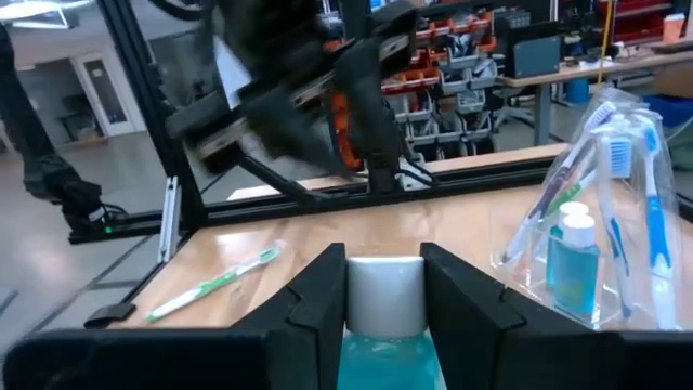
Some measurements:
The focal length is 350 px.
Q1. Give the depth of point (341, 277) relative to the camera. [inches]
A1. 3.3 inches

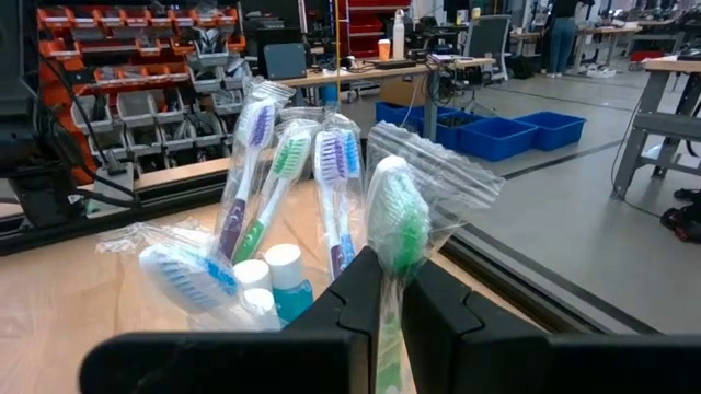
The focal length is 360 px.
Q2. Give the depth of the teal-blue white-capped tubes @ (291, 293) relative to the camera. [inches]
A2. 8.6 inches

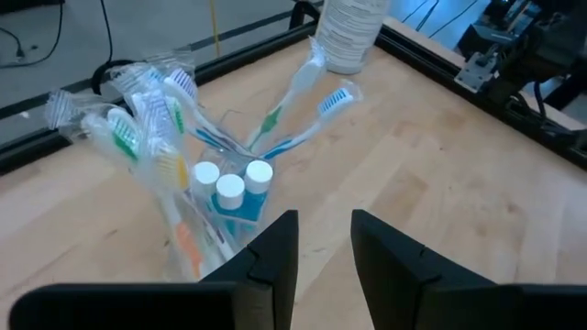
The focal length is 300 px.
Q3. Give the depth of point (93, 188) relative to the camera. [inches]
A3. 12.1 inches

